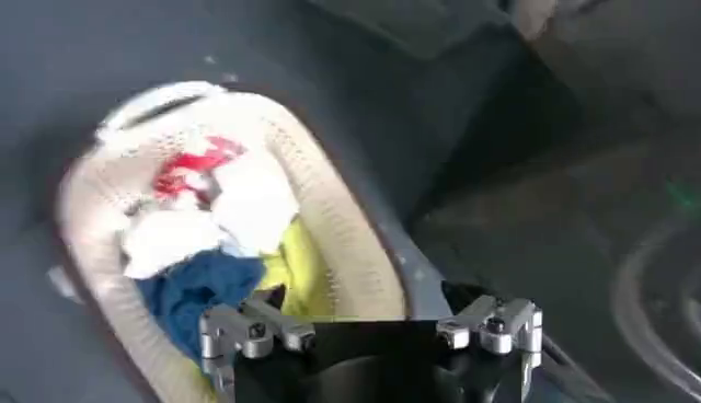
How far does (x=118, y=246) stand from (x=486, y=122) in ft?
2.638

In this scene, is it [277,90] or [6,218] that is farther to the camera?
[277,90]

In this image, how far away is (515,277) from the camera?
577mm

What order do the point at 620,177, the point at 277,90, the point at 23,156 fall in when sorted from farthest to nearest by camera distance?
the point at 277,90
the point at 23,156
the point at 620,177

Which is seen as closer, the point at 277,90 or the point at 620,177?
the point at 620,177

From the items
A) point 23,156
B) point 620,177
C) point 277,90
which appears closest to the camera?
point 620,177

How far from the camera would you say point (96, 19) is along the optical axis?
1.885 feet

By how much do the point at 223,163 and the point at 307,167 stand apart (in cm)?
11.2

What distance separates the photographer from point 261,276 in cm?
50.6

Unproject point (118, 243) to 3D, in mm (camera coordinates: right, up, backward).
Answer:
(-301, -48, -465)

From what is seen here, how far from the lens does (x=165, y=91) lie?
36.7 cm

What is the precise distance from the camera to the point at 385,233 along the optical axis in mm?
692

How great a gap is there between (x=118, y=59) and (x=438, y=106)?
2.066ft

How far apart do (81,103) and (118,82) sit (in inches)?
2.45

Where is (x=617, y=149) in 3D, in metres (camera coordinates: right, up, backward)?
(0.281, 0.060, -0.379)

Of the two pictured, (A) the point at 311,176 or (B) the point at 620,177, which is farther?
(A) the point at 311,176

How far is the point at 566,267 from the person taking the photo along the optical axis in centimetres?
49.8

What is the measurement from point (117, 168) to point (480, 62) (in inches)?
33.72

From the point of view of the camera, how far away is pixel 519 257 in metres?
0.545

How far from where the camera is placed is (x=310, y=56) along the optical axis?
72.4cm

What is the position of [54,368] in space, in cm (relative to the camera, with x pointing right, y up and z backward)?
(-37.4, -20.4, -45.2)

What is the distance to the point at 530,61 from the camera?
1.024 m

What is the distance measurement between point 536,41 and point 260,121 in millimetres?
958
